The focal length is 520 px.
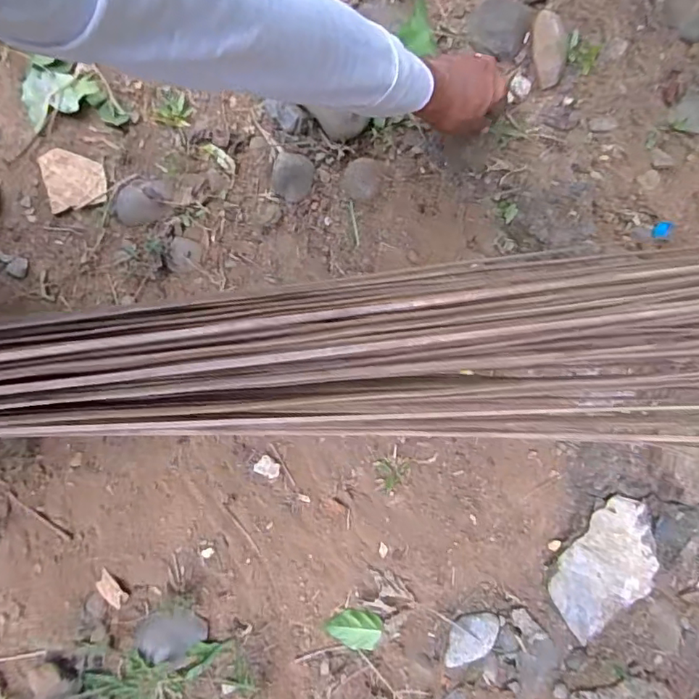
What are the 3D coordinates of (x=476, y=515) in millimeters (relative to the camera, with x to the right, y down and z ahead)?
(128, 167, 518)

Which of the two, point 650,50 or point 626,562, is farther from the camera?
point 650,50

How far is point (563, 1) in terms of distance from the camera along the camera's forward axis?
58.1cm

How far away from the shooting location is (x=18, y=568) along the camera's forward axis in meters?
0.510

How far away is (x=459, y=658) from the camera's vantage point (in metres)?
0.482

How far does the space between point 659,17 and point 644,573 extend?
585mm

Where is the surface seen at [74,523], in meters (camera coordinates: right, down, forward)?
(-0.277, 0.176, 0.519)

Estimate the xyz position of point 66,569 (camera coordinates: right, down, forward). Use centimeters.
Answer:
(-28.1, 21.8, 51.1)

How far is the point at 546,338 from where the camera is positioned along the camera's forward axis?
21.38 inches

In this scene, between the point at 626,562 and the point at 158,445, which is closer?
the point at 626,562

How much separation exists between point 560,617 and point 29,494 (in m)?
0.539

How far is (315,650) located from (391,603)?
8.7 cm

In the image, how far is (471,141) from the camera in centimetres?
55.9

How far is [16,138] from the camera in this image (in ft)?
1.926

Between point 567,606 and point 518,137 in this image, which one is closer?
point 567,606

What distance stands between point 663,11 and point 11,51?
739 mm

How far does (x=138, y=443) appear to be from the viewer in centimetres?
53.7

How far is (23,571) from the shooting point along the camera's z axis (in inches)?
19.99

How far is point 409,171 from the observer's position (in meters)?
0.576

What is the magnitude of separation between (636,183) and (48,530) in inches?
27.71

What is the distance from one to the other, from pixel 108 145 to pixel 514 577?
63.5cm
